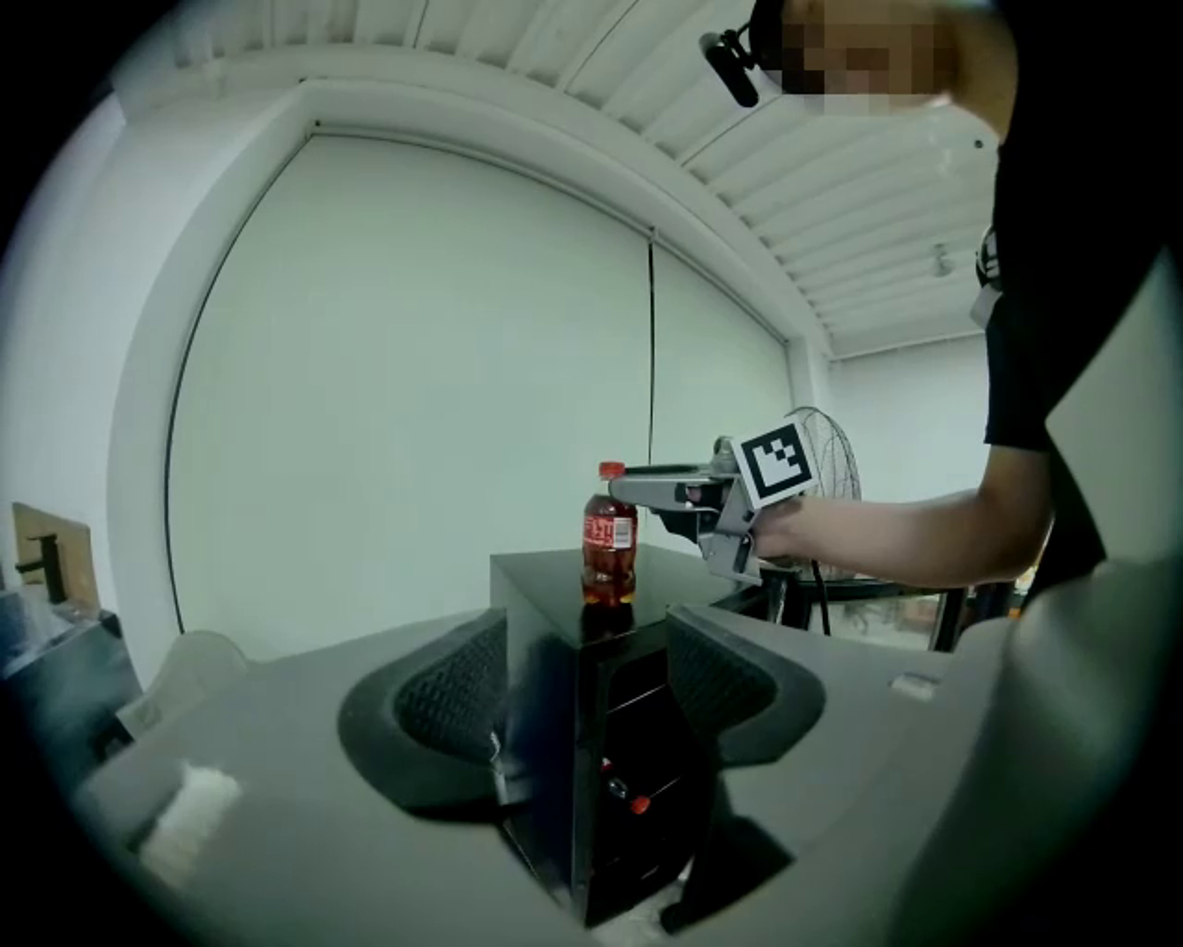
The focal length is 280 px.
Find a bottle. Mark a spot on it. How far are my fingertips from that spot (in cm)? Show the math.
Where the fingertips would meet: pixel (610, 599), depth ≈ 11.0 cm
Bottle: pixel (610, 520), depth ≈ 28.1 cm
Ahead = object depth - fingertip depth = 28.1 - 11.0 = 17.1 cm
Right of the fingertips ≈ 1.2 cm
Down from the fingertips ≈ -0.3 cm
Distance = √(ahead² + right² + down²) = √(17.1² + 1.2² + (-0.3)²) = 17.1 cm
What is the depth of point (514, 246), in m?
0.85
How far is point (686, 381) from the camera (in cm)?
132.4
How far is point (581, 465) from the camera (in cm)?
99.3
